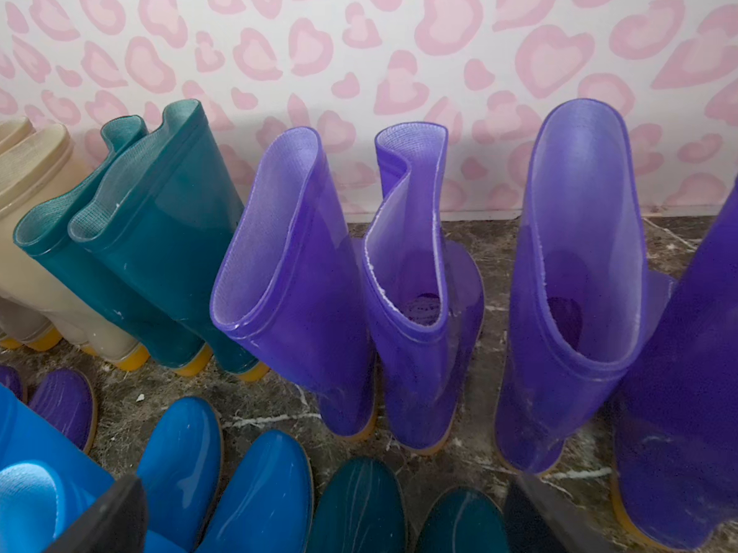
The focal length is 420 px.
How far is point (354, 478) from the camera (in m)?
0.38
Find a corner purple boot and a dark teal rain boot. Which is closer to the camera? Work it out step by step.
Corner purple boot: at (444, 321), depth ≈ 19.6 cm
Dark teal rain boot: at (158, 222), depth ≈ 34.2 cm
Depths: 19.6 < 34.2
Closer to the camera: corner purple boot
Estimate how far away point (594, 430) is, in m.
0.40
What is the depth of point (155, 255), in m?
0.34
